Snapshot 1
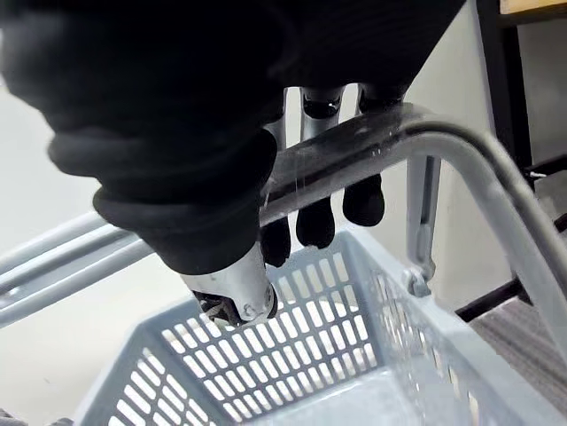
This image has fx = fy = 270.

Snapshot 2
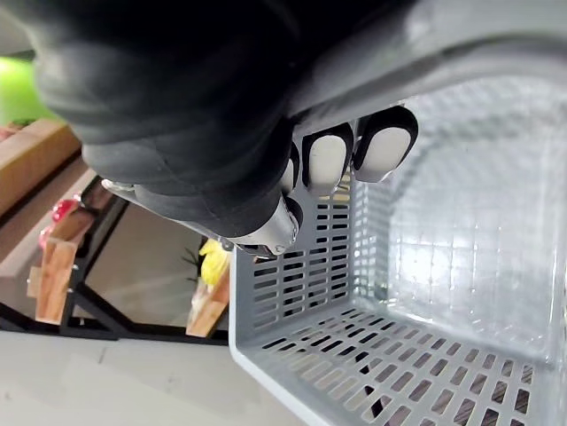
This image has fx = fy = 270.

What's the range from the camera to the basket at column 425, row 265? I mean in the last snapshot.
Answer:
29.5 centimetres
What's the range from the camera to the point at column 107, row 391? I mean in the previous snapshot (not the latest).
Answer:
24.1 centimetres
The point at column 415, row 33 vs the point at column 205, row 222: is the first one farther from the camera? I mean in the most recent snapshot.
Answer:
No
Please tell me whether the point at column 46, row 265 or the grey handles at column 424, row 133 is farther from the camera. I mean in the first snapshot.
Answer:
The point at column 46, row 265
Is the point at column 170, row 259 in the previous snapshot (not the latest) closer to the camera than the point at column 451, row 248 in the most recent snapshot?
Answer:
Yes
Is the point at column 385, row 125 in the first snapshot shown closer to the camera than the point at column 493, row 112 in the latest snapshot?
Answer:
Yes
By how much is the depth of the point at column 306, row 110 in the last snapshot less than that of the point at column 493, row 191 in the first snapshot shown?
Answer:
2.8 centimetres
